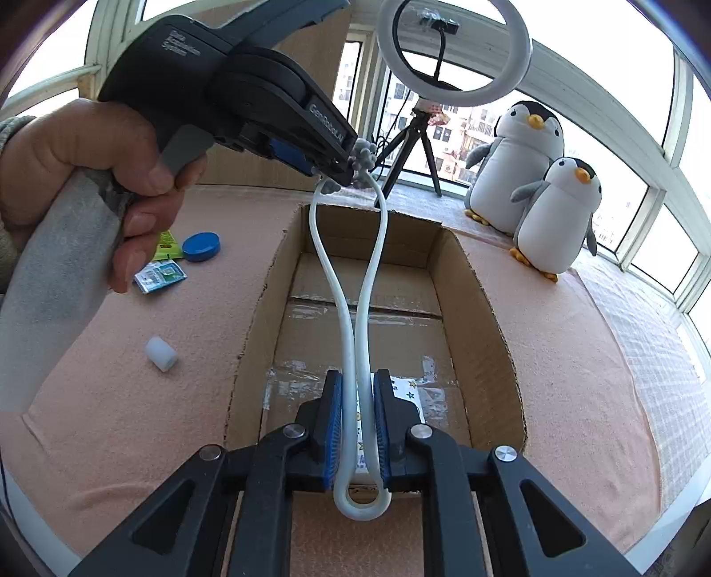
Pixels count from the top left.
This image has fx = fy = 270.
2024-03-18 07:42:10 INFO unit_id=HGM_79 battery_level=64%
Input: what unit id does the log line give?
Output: HGM_79
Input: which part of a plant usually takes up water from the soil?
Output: the roots
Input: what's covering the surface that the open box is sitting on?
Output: a pinkish cloth
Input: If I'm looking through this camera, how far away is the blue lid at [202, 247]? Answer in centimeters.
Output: 28.4 cm.
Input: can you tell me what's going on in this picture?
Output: a hand holds a black gripper tool while a second gripper's jaws pinch a looped white cord over an open cardboard box, with two plush penguins by the windows.
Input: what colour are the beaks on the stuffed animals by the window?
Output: orange
